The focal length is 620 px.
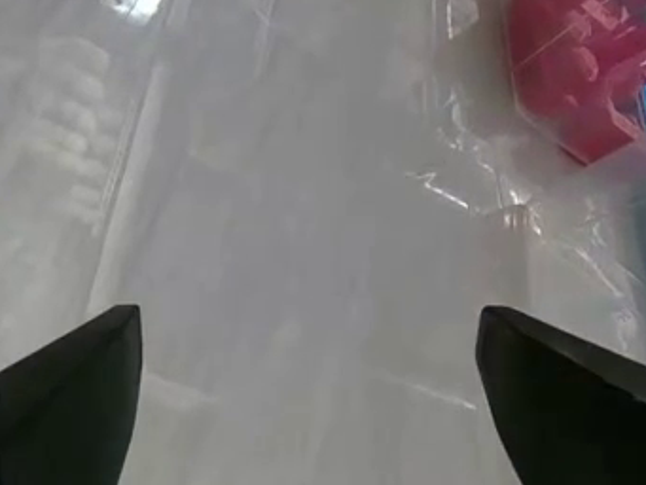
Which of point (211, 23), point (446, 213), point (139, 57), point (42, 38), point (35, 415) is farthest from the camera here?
point (446, 213)

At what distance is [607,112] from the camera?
0.411 metres

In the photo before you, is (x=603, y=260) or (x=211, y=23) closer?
(x=211, y=23)

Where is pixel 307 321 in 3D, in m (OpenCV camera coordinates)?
(-0.006, 0.029, 0.231)

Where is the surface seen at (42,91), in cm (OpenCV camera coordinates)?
(-9.1, -4.9, 19.1)

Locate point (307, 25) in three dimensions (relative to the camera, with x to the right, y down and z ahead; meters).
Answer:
(-0.008, -0.105, 0.300)

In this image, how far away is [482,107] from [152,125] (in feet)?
0.766

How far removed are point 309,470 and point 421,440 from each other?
2.35 inches

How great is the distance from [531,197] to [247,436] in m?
0.253

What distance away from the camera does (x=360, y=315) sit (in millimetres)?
252

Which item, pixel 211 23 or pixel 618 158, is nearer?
pixel 211 23

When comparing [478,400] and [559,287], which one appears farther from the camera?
[559,287]

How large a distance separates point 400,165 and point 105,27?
153 millimetres

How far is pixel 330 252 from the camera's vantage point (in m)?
0.253

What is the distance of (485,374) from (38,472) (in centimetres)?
7.5

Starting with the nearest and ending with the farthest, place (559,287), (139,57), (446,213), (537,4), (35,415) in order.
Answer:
(35,415) < (139,57) < (446,213) < (559,287) < (537,4)

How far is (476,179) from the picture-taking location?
0.350 meters

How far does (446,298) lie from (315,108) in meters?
0.106

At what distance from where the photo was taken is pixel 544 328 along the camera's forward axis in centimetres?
9.9

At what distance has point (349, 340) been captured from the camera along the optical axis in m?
0.242

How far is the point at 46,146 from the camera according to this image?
0.185 meters

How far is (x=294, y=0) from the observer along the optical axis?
0.984ft

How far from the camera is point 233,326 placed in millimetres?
209
